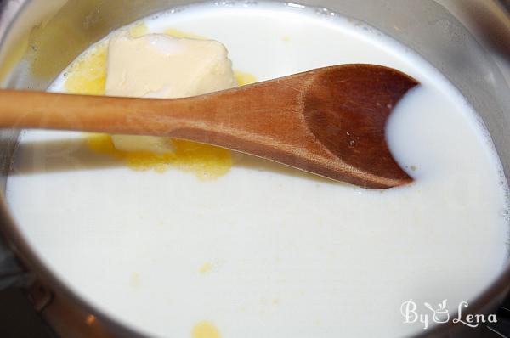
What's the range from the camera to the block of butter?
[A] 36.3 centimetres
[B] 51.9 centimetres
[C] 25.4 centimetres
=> [A] 36.3 centimetres
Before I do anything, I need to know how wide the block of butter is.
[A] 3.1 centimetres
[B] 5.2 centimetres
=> [B] 5.2 centimetres
